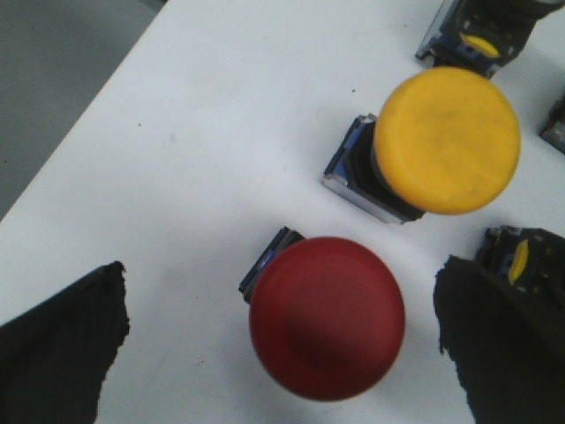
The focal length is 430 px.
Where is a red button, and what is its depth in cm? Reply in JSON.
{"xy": [327, 316], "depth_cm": 10.4}
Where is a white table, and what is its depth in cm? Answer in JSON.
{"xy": [204, 132], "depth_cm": 18.1}
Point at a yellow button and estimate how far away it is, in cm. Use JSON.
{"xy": [449, 140], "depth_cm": 11.1}
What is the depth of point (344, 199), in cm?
18.3
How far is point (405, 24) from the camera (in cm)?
19.3
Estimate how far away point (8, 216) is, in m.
0.17
